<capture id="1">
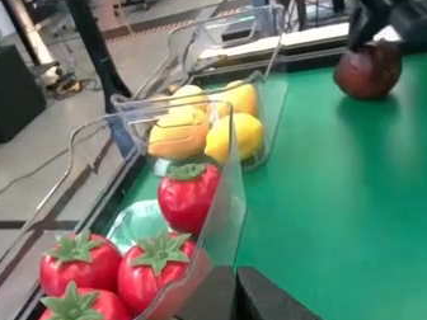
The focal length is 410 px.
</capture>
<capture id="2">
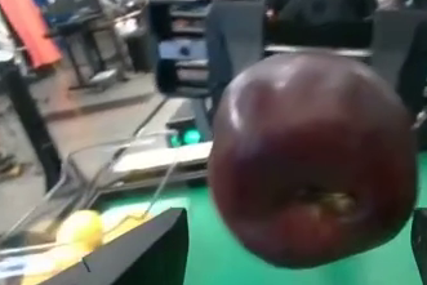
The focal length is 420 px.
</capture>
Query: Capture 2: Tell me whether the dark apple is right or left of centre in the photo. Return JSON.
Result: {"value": "right"}
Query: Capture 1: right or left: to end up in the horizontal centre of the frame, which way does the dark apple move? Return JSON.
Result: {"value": "left"}
